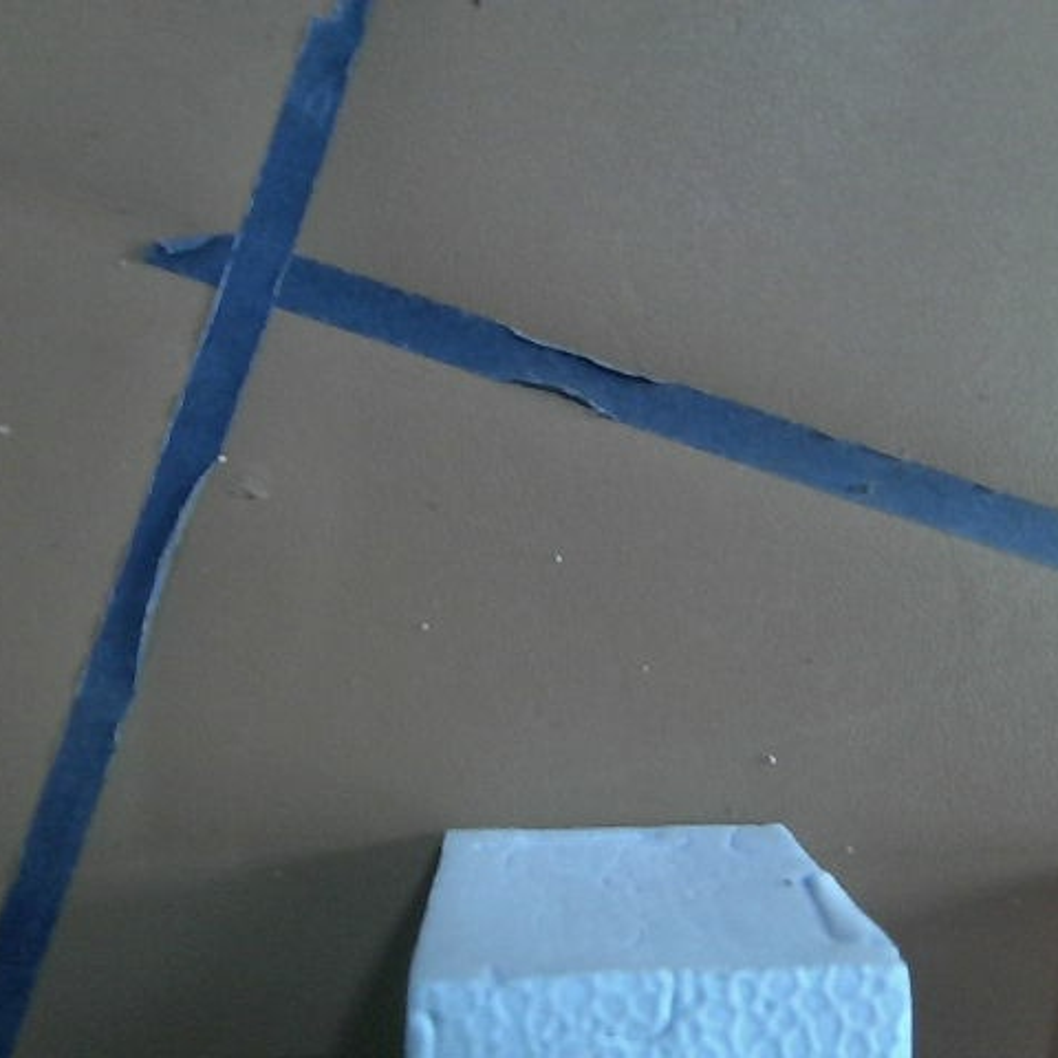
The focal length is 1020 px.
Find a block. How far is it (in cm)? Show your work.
Position in the image: (616, 942)
Opposite edges: (419, 941), (887, 941)
Size in pixels = 887 - 419 = 468 px
True size: about 5.9 cm
Depth = focal length * true size / size in pixels = 1020 * 5.9 / 468 = 12.9 cm
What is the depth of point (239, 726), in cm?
17.7
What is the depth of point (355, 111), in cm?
17.7
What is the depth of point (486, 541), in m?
0.178
